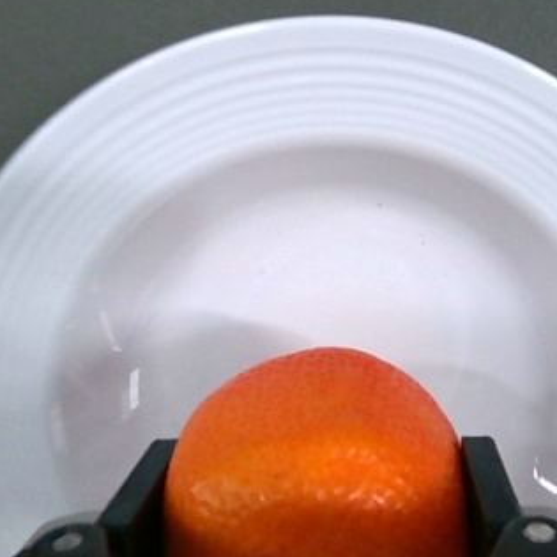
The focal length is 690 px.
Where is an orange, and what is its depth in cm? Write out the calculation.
Location: (317, 531)
Endpoints: (165, 502), (464, 502)
Size in pixels = 464 - 165 = 299 px
Real size: about 5.7 cm
Distance from the camera = focal length * real size / size in pixels = 690 * 5.7 / 299 = 13.2 cm
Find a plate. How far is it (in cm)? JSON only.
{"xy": [388, 188], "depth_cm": 19.6}
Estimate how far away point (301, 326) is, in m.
0.21
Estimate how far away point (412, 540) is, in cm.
12.4
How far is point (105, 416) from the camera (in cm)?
20.0
